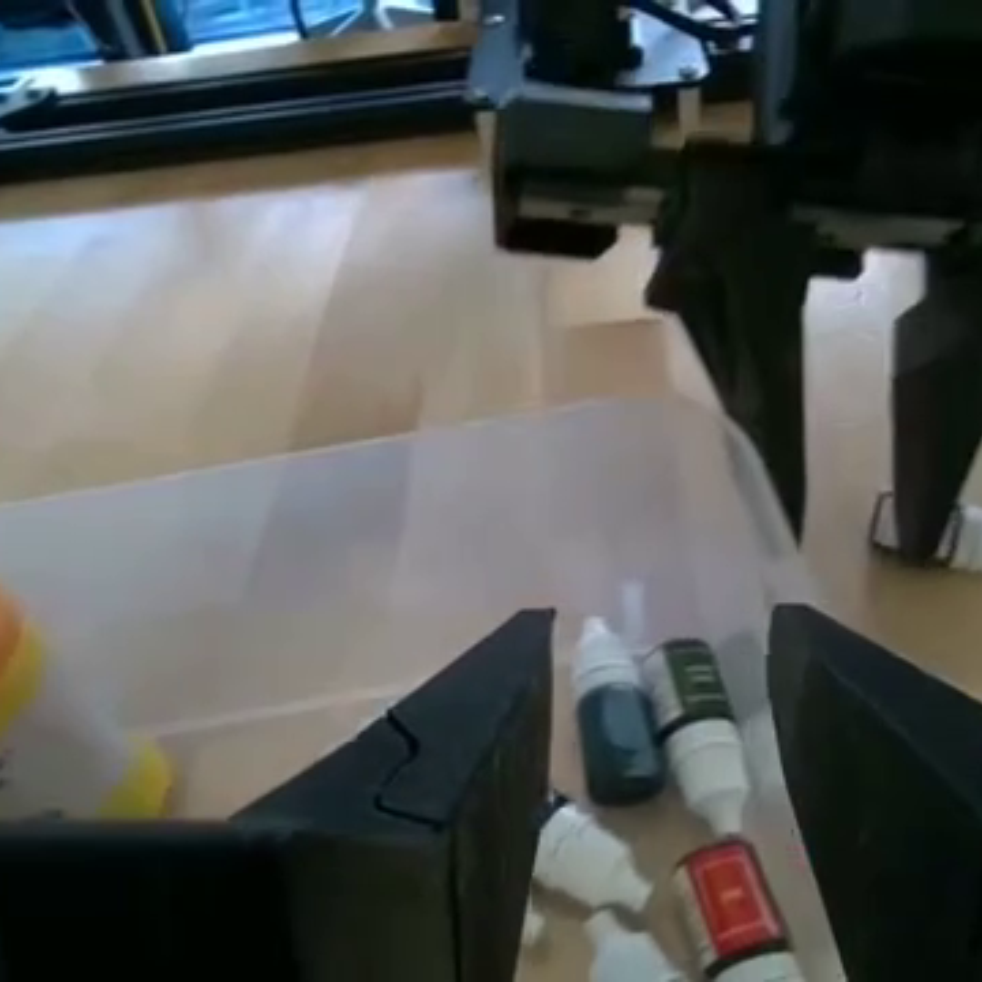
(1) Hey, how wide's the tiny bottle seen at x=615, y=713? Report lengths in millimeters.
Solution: Looks like 18 mm.
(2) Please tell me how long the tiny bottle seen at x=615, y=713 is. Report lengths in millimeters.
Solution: Best guess, 47 mm.
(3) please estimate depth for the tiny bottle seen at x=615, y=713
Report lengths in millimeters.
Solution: Somewhere near 210 mm.
